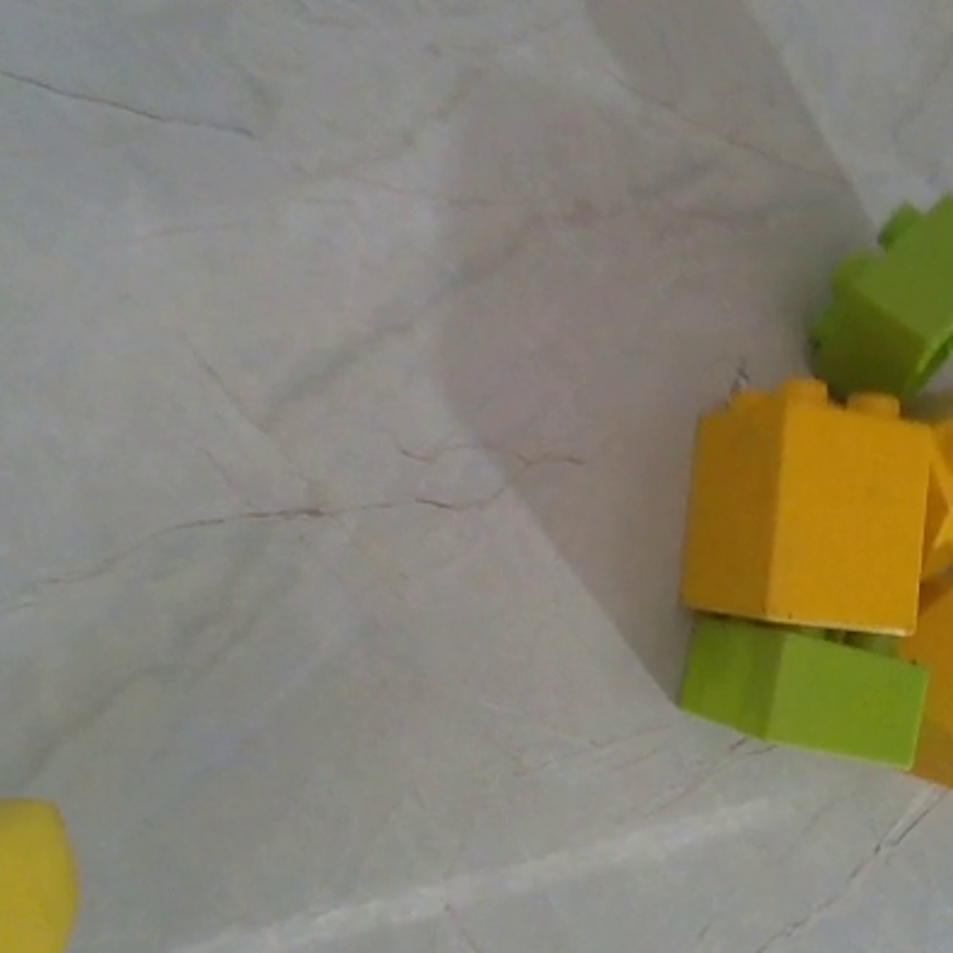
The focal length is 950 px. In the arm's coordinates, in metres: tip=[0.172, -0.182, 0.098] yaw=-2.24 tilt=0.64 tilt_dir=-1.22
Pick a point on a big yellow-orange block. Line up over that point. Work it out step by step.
Big yellow-orange block: at (811, 506)
Spot straight below the gripper: (371, 723)
Offset right in the picture: about 0.069 m
Offset up in the picture: about 0.037 m
Picture right, in the arm's axes = (cos(yaw), sin(yaw)) = (cos(-2.24), sin(-2.24)) = (-0.620, -0.784)
Picture up, in the arm's axes = (-sin(yaw), cos(yaw)) = (0.784, -0.620)
Move = offset right * picture right + offset up * picture up = 0.069 * (-0.620, -0.784) + 0.037 * (0.784, -0.620) = (-0.014, -0.077) m
Goal = tip + move = (0.172, -0.182) + (-0.014, -0.077) = (0.158, -0.259) m
Length of the move = sqrt((-0.014)^2 + (-0.077)^2) = 0.078 m
Already lined up (within 0.02 m)? 0.078 >= 0.02, so no
